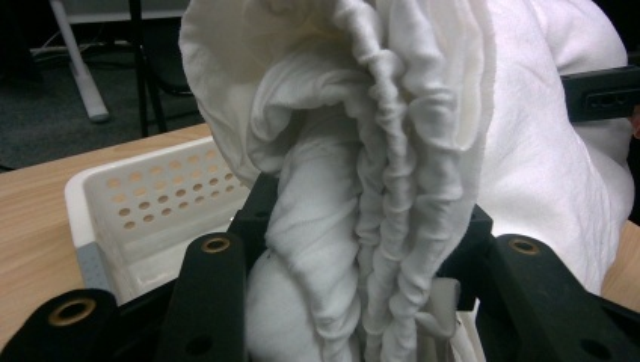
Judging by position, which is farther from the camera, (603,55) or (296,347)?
(603,55)

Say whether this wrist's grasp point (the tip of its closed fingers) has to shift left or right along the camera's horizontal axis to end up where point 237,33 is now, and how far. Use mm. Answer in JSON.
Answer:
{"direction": "left", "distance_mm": 30}

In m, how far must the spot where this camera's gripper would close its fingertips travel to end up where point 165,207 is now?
0.22

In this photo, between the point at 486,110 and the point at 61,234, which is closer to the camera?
the point at 486,110

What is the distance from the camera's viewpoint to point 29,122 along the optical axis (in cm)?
129.5

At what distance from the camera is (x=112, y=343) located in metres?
0.06

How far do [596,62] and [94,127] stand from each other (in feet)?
5.20

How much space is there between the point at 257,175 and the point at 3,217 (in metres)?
0.32

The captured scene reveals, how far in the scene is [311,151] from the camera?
0.08 metres

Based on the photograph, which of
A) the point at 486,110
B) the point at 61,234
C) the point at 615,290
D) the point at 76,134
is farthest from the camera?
the point at 76,134

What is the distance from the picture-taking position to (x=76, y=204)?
206 millimetres

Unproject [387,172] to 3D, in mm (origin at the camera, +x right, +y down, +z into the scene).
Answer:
(13, -2, 62)

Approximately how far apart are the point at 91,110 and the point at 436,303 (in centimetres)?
162.8

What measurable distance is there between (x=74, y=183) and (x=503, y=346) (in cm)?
25.5

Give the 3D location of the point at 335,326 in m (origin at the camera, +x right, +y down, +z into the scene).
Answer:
(0.003, 0.031, 0.070)

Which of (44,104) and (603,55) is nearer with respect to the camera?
(603,55)

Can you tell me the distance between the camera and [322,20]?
0.231 feet

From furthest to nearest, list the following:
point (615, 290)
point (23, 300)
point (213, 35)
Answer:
point (615, 290), point (23, 300), point (213, 35)

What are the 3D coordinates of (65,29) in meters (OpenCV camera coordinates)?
(-1.051, -0.628, 1.343)

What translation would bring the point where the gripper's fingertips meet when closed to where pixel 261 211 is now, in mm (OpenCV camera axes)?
(-24, 0, -31)

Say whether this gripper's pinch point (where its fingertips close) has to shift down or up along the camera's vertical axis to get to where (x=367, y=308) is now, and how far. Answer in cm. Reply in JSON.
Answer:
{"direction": "down", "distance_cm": 2.2}

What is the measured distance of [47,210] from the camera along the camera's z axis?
0.968 ft

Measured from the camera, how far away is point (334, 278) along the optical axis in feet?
0.23

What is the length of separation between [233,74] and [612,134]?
19.0 cm

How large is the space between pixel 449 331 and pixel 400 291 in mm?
14

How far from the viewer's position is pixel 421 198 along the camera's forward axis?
60mm

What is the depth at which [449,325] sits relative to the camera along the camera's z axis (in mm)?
72
